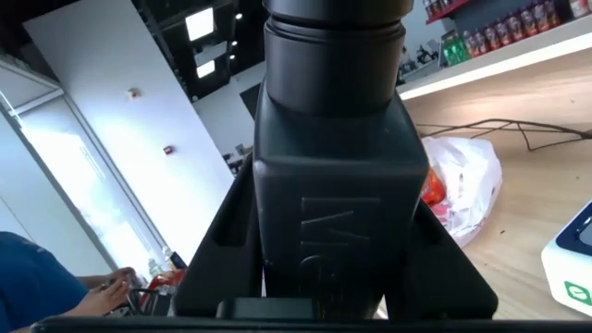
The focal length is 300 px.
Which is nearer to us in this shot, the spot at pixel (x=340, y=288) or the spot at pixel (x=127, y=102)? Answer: the spot at pixel (x=340, y=288)
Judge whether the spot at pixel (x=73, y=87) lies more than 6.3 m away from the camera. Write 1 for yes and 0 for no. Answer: 0
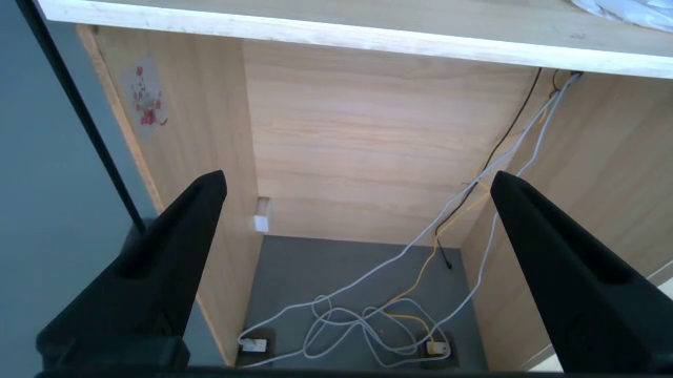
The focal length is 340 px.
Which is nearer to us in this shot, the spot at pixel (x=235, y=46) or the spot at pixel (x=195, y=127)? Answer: the spot at pixel (x=195, y=127)
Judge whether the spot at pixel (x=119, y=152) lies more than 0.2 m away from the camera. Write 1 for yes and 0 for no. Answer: 1
